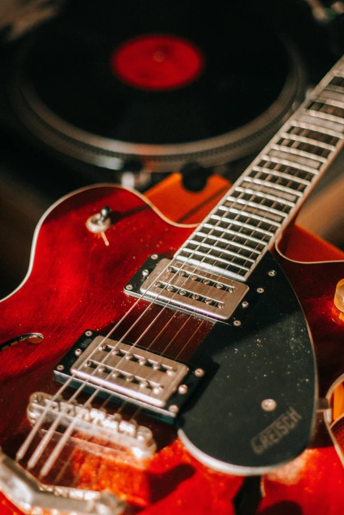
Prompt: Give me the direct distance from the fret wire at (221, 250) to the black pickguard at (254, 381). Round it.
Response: approx. 5 inches

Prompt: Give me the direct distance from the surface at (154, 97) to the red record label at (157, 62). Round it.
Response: approx. 3 inches

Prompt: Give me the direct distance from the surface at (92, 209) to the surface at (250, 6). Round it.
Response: approx. 17 inches

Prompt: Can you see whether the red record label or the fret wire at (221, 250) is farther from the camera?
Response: the red record label

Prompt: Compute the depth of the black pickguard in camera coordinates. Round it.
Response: approx. 21 inches

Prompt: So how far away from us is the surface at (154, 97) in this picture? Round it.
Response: approx. 36 inches

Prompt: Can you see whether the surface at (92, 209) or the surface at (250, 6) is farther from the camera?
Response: the surface at (250, 6)

